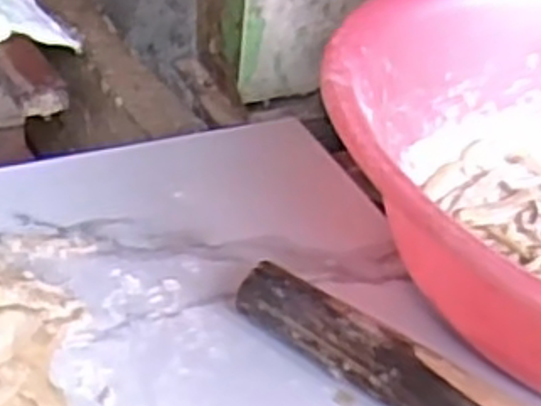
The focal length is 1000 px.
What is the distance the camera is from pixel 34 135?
139.9 centimetres

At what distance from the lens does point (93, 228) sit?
2.079 feet

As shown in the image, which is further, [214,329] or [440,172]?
[440,172]

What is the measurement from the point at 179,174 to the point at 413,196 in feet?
0.824

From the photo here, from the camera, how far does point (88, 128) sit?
4.388 ft

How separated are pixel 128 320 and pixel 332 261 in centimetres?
13.7

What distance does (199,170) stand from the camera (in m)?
0.691

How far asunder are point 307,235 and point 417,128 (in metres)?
0.114

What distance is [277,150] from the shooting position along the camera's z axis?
2.313 feet

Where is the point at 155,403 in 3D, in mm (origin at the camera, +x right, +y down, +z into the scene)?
(-59, 104, 517)

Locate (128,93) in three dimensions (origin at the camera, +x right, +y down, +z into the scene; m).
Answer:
(-0.175, -0.135, 1.235)

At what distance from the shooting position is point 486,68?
2.375 ft

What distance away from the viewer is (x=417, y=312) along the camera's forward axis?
1.921 ft

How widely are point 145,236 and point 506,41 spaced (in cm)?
29.9

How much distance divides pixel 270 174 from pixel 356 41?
122mm

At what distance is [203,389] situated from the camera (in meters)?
0.525

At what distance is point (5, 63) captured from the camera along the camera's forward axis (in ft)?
3.545

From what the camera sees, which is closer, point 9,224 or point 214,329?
point 214,329

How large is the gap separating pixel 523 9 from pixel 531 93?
0.218 ft

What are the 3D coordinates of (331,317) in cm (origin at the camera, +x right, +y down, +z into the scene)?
(3.2, 6.0, 52.9)
